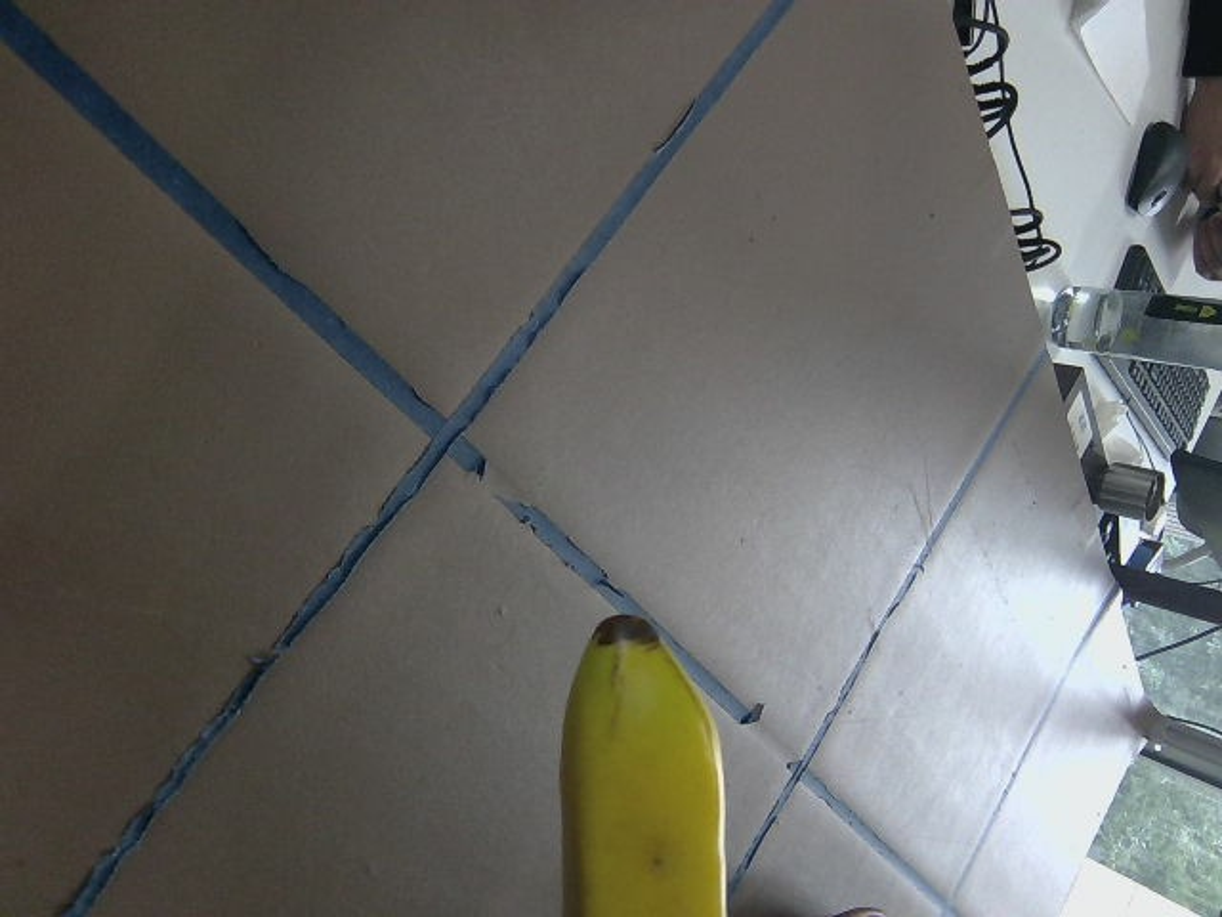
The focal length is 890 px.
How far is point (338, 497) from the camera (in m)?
0.336
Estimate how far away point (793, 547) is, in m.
0.548
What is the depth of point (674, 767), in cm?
17.5
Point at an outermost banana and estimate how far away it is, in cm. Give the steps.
Pixel: (642, 807)
Edge pixels: (563, 768), (721, 764)
Size in the image = √((721 − 563)² + (768 − 764)²) = 158 px
True size ≈ 3.2 cm
Depth = focal length × true size ÷ size in the image = 890 × 3.2 ÷ 158 = 18.0 cm
